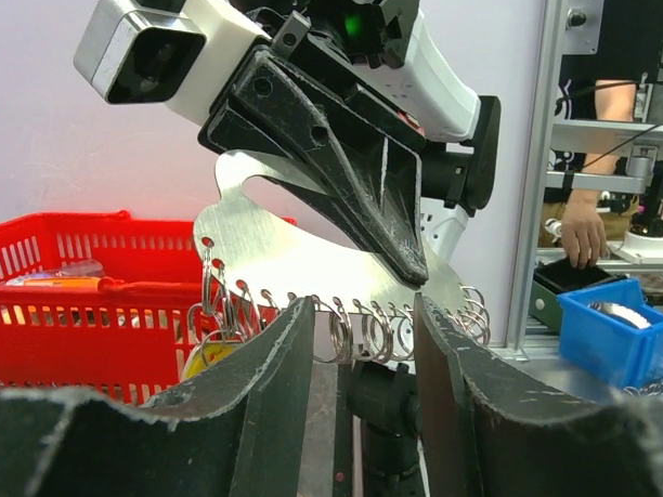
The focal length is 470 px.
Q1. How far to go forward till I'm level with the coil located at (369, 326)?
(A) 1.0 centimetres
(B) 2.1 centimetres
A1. A

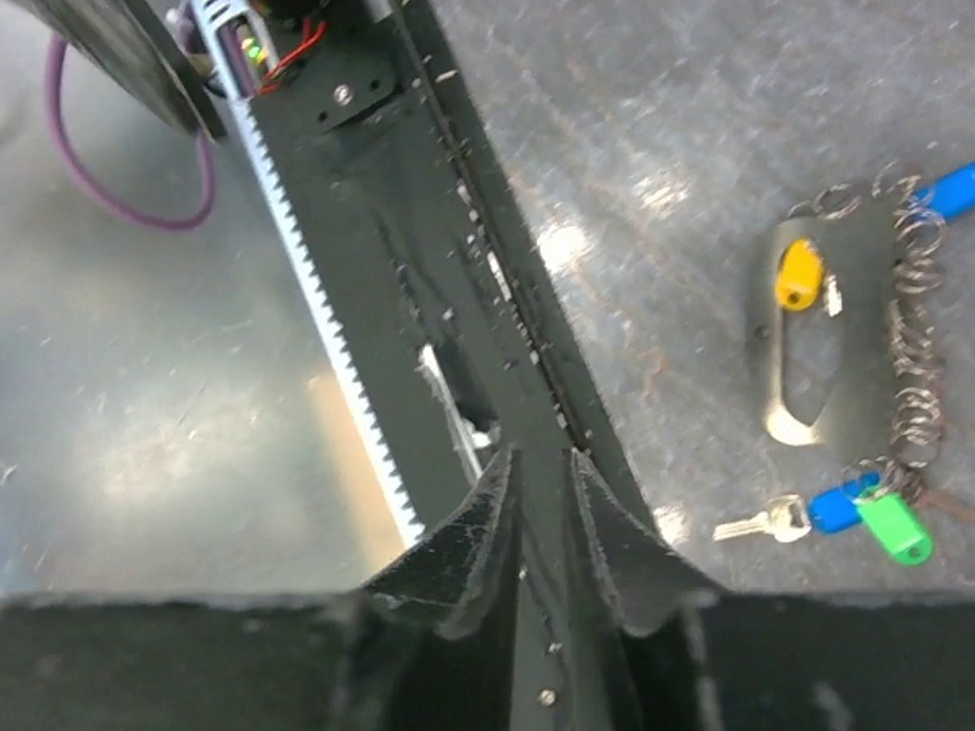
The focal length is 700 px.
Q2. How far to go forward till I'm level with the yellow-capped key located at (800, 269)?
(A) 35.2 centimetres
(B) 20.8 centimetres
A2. B

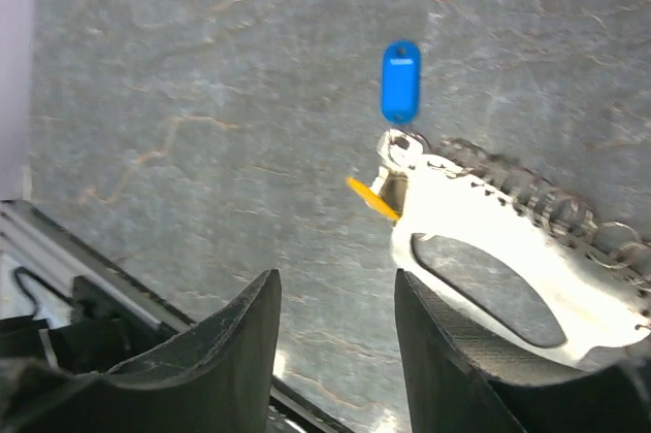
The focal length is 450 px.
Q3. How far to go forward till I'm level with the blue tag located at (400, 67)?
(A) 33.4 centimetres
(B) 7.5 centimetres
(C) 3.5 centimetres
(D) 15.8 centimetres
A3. D

